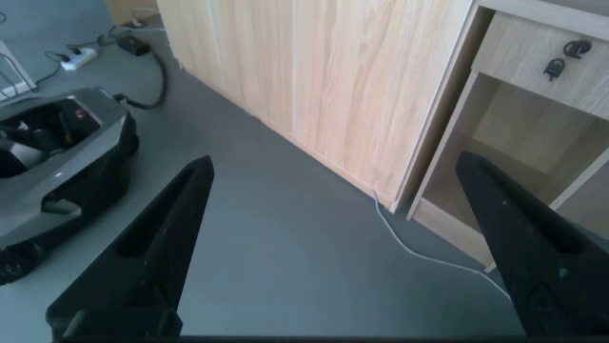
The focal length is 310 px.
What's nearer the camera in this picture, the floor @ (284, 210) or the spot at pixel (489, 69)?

the spot at pixel (489, 69)

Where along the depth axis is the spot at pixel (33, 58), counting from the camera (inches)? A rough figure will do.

approx. 59 in

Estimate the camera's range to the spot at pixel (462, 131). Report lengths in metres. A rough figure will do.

approx. 0.82 m

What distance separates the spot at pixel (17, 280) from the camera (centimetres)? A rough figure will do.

approx. 84 cm

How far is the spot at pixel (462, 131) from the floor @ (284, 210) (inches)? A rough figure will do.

approx. 22 in

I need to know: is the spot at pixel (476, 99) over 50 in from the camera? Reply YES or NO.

NO

